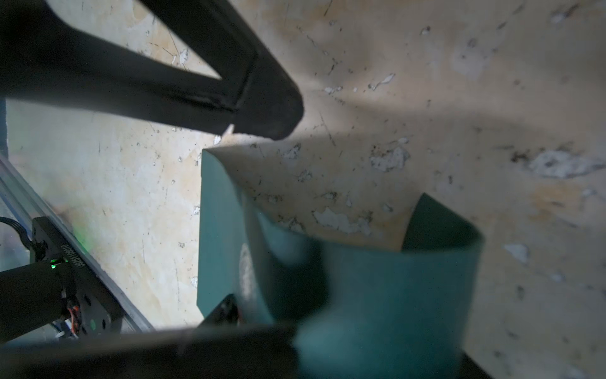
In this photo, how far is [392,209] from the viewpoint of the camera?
0.08 m

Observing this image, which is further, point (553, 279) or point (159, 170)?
point (159, 170)

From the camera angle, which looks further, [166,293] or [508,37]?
[166,293]

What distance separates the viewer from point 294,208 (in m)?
0.10

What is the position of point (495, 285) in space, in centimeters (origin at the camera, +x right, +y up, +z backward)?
(6.4, -3.3, -7.4)

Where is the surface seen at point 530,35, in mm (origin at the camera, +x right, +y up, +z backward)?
(66, 42, -64)

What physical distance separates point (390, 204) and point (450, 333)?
0.04 metres

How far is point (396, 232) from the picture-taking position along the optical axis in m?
0.08

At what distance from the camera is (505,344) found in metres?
0.07

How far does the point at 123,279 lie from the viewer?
198 mm

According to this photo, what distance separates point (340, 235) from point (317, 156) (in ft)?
0.11

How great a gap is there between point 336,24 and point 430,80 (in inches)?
1.66

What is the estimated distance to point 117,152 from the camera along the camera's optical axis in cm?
17.2

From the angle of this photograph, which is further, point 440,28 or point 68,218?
point 68,218

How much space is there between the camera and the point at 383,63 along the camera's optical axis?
8.0 cm

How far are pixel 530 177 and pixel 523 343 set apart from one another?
0.05 metres

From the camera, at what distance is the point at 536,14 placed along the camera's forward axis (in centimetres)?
6.2

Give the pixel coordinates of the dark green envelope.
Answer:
(393, 295)
